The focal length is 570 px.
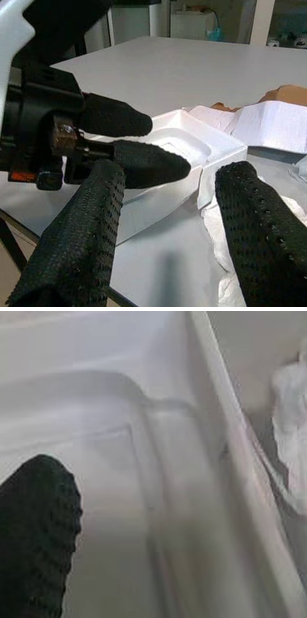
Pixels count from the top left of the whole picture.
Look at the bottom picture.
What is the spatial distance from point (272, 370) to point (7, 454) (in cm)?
9.4

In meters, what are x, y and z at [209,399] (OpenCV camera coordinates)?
(0.017, -0.019, 0.170)

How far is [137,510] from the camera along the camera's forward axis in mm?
171

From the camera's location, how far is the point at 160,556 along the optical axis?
0.533 feet

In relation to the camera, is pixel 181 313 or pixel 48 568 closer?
pixel 48 568

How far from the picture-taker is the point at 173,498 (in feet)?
0.56

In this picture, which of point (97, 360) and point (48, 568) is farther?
point (97, 360)

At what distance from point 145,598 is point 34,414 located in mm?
78

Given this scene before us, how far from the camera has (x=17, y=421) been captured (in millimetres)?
197

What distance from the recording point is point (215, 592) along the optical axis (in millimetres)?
155

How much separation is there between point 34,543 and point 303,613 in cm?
7.3

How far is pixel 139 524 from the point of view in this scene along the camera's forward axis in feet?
0.55

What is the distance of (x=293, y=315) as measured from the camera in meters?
0.21

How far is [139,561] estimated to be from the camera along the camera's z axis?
0.533 ft

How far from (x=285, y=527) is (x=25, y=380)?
9.7cm

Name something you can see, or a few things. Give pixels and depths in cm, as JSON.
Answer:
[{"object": "shallow white foam tray", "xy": [121, 524], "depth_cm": 16.9}]

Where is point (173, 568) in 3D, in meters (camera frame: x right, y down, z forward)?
(0.005, 0.029, 0.160)
